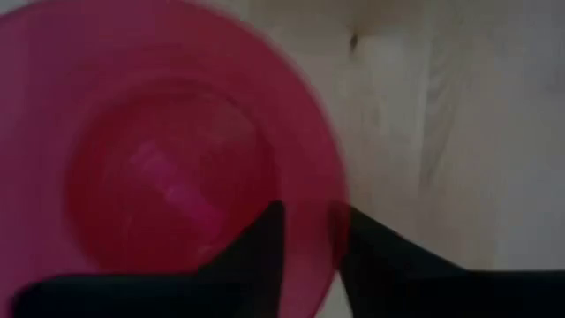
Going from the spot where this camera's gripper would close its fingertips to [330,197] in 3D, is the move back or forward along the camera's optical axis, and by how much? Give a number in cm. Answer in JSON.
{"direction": "forward", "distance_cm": 2.2}

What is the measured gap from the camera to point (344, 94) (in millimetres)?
133

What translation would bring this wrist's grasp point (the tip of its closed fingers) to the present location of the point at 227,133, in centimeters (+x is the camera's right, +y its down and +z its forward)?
(-3.5, -3.1, 1.6)

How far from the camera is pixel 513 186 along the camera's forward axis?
14.8cm

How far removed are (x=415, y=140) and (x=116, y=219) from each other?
0.463ft

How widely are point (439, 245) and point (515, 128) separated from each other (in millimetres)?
73

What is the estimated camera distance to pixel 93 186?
4.73 inches

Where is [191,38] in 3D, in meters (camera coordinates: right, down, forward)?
(-0.040, -0.053, 0.122)

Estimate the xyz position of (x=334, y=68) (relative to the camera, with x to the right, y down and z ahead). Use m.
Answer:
(0.023, -0.043, 0.131)

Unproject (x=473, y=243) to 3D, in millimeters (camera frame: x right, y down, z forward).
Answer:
(97, 42, 146)

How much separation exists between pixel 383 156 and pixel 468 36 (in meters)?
0.074

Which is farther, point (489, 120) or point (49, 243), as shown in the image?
point (489, 120)

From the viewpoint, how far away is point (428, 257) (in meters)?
0.063

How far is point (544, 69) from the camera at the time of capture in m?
0.148

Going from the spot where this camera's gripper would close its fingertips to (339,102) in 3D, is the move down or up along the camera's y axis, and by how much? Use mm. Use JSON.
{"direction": "up", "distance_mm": 46}

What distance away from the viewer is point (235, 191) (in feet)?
0.415

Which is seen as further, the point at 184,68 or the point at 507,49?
the point at 507,49

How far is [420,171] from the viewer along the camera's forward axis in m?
0.140

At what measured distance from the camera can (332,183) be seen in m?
0.132

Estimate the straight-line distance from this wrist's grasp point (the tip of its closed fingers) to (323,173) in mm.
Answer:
27

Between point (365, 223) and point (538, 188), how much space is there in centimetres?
13.2

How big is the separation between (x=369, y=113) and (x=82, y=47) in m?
0.127

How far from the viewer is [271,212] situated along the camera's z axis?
0.296 feet
